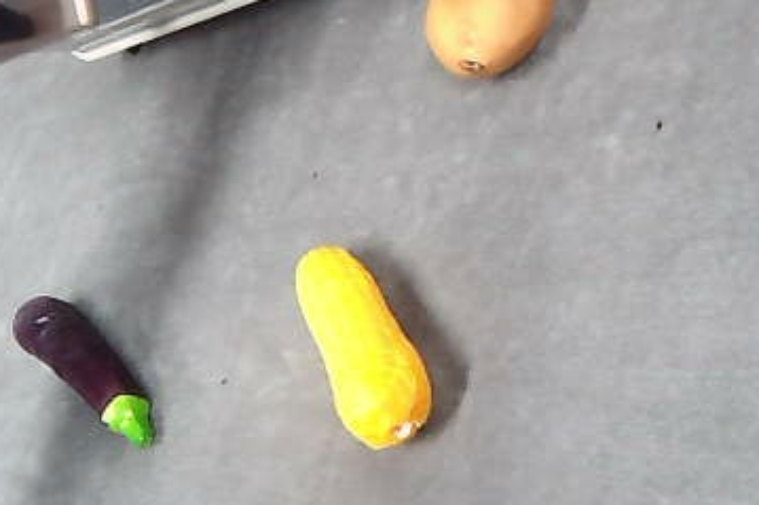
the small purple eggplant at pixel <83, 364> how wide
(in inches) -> 1.6 in
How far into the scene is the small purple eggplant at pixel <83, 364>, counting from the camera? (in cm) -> 61.1 cm
